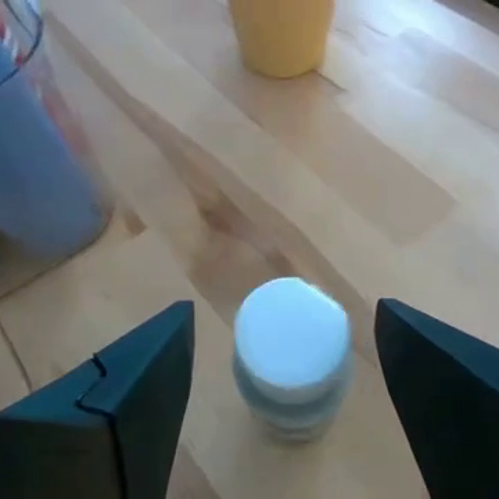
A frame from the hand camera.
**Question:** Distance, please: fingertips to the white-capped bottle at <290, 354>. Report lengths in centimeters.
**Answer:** The Euclidean distance from the gripper fingertips to the white-capped bottle at <290, 354> is 1.2 cm.

